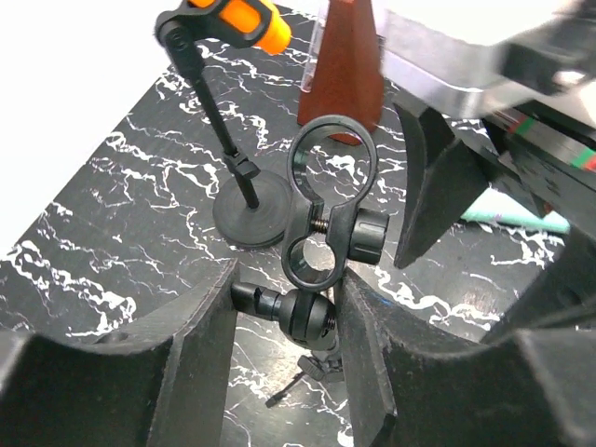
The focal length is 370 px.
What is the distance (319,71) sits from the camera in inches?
17.93

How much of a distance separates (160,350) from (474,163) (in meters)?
0.197

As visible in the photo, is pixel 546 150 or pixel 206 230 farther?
pixel 206 230

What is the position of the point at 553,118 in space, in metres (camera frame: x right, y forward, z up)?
(0.091, 0.125, 0.037)

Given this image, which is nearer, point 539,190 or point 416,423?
point 416,423

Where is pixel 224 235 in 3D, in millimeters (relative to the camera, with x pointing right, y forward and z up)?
(-86, 477, -11)

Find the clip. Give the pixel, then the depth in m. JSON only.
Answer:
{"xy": [317, 224], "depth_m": 0.127}

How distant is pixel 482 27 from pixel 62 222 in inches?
22.62

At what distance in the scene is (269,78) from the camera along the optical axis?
0.598 m

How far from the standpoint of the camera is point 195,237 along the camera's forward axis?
0.493 metres

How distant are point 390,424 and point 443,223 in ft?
0.589

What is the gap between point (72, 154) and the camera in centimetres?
53.7

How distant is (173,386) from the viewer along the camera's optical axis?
7.0cm

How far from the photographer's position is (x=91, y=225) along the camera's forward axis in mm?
513

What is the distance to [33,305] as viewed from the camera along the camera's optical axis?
1.548 feet

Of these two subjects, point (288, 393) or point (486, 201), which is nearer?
point (288, 393)

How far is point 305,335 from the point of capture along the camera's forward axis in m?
0.132

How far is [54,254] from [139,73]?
31.0cm
